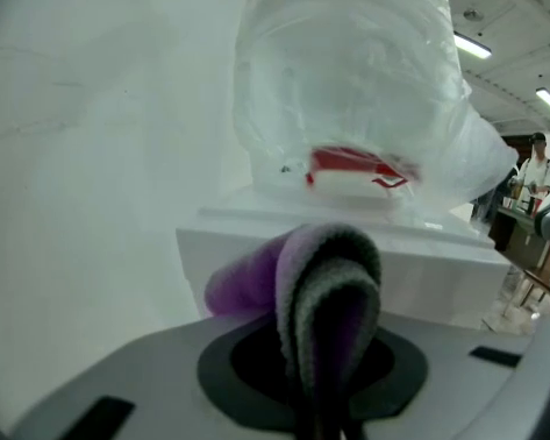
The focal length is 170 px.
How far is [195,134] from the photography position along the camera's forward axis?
0.452 metres

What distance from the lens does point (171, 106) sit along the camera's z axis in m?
0.349

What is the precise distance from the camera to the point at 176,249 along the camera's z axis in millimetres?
447

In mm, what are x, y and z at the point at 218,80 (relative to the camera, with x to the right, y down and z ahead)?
(-199, -435, 470)

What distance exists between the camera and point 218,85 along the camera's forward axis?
1.566ft

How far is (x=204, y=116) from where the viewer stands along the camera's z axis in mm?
463

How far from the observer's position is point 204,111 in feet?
1.503

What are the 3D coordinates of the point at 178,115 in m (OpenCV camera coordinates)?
(-0.244, -0.247, 0.376)

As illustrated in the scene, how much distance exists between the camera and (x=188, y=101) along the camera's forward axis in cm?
39.4

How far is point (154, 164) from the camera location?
347 mm
